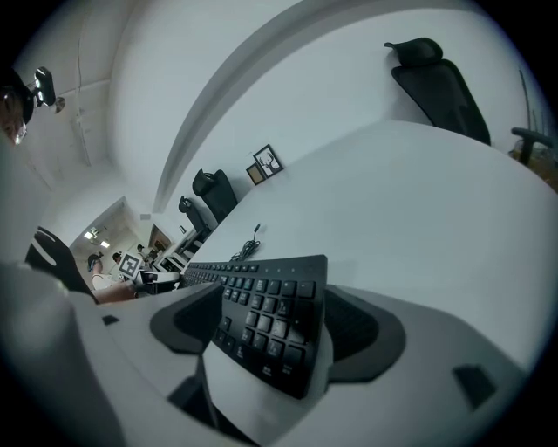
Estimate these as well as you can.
The keyboard at x=270, y=314 is how far from the camera?
~115 millimetres.
Report the point-to-point distance between the surface at x=177, y=192 and the keyboard at x=270, y=314.
~1912 millimetres.
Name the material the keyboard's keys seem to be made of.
Black plastic
Judging by depth only, is the surface at x=200, y=114 nearer to the viewer than the surface at x=177, y=192? Write 1 for yes and 0 for no.
1
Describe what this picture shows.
A fisheye view from a gripper shows its dark jaws around a black keyboard at a white table, with black office chairs, small framed items and people in a white-walled room.
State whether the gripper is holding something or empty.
The gripper is holding a black keyboard between its jaws.
How far does the surface at x=270, y=107 lie from the point of view of this shot?
~634 millimetres.
